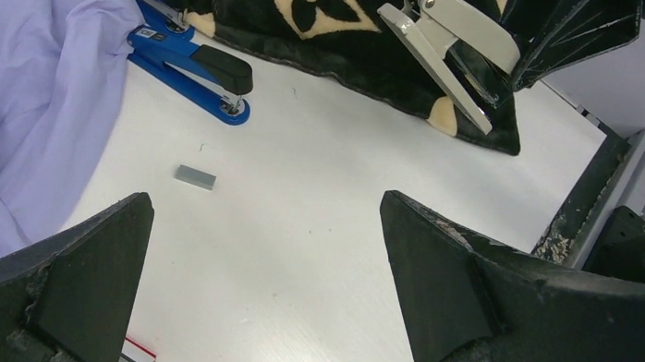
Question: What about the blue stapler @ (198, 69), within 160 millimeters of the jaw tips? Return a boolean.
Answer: False

